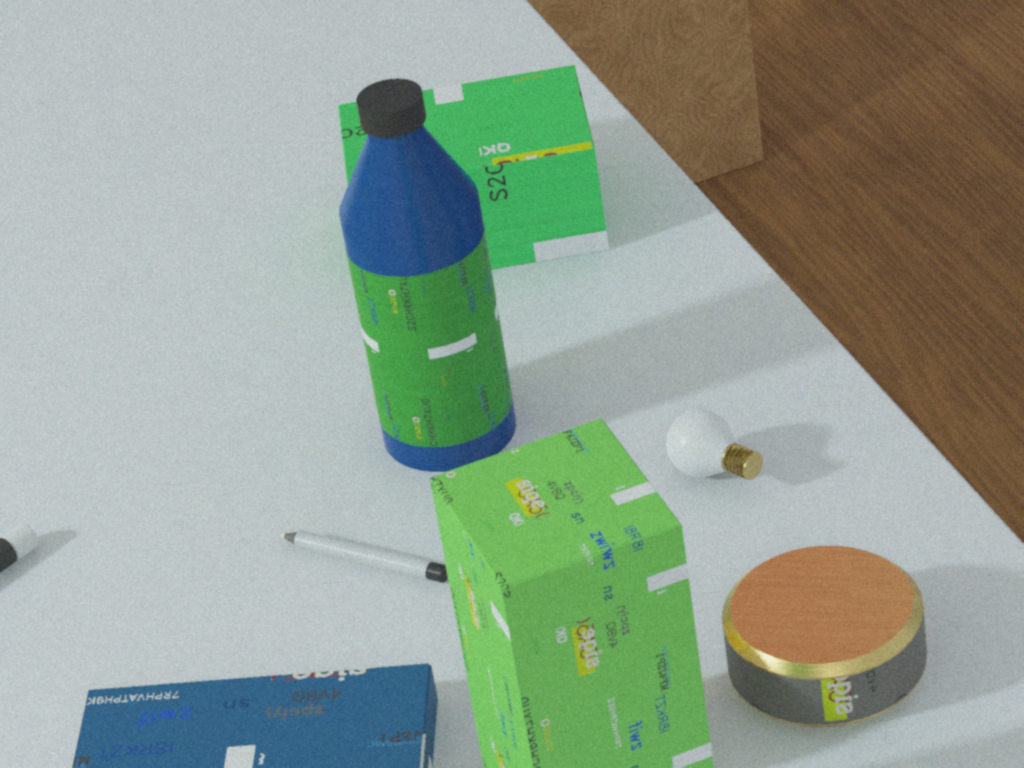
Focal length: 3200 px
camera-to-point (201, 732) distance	4.4 feet.
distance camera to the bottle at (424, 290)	4.8 feet.
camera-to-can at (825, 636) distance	4.4 feet.
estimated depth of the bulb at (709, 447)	4.8 feet.
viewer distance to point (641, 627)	3.8 feet.
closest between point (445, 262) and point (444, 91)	Point (445, 262).
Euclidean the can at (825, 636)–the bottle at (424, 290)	0.8 feet.
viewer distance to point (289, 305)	5.4 feet.
